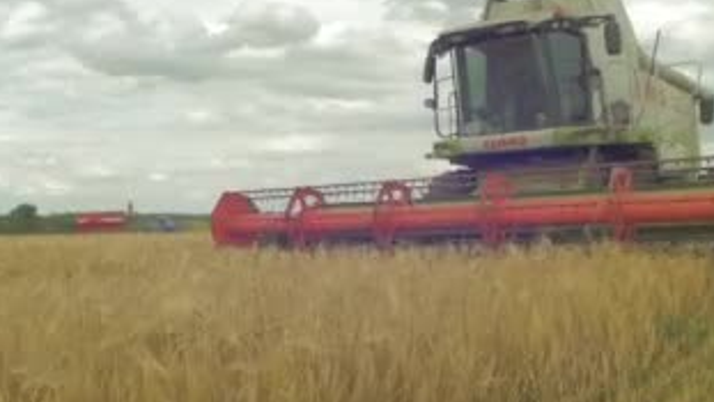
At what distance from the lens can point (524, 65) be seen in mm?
9090

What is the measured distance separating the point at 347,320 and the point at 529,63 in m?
6.88

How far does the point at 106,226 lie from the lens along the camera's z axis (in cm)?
2996

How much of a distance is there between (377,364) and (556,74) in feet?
22.8

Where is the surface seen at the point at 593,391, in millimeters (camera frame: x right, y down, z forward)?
(1078, 863, 3429)

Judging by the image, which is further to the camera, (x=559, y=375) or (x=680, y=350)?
(x=680, y=350)

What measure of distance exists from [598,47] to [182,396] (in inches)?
321

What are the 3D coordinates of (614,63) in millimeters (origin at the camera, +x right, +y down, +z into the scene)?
(3213, -1725, 9148)

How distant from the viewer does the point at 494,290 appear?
13.5 ft

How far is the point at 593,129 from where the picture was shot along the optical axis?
27.8 ft

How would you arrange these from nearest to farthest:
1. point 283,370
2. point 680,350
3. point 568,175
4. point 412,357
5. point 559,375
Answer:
point 283,370
point 412,357
point 559,375
point 680,350
point 568,175

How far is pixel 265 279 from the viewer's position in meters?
4.42

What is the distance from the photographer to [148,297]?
3.25m

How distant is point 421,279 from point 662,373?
1348 millimetres

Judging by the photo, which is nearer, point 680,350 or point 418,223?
point 680,350

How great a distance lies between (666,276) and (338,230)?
12.4ft

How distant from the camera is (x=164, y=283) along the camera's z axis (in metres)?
3.86

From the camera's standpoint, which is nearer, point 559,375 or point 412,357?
point 412,357

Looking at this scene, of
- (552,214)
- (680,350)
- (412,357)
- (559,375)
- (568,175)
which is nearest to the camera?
(412,357)

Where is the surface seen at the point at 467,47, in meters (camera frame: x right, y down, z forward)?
(1.44, -2.01, 9.53)

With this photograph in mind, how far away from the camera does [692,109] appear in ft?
44.9

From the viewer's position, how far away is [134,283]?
4222mm

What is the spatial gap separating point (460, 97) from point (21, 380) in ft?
26.5
